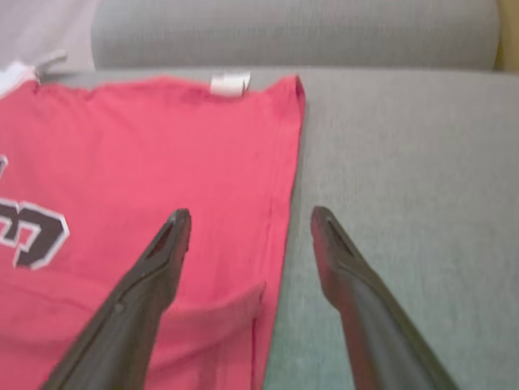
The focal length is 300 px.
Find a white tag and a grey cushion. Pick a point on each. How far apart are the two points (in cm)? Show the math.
White tag: pixel (230, 84), depth: about 24.3 cm
Grey cushion: pixel (208, 6), depth: about 37.5 cm
Gap in the image plane: about 14.9 cm
Depth gap = 37.5 - 24.3 = 13.2 cm
Distance = sqrt(gap in the image plane^2 + depth gap^2) = sqrt(14.9^2 + 13.2^2) = 19.9 cm
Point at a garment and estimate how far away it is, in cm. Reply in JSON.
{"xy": [33, 175], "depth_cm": 22.2}
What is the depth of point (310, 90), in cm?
26.1
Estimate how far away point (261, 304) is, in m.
0.156
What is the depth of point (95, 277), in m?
0.174
